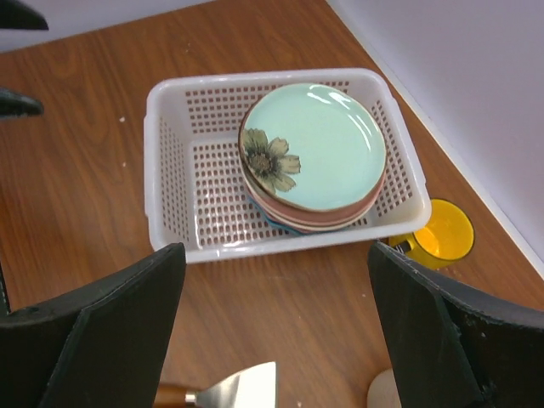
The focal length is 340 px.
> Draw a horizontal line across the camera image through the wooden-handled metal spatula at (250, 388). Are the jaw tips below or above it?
above
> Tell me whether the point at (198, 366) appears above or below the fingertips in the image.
below
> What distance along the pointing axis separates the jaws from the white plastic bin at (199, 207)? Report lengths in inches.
9.4 in
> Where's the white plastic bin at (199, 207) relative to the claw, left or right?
left
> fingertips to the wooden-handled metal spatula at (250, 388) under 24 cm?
no
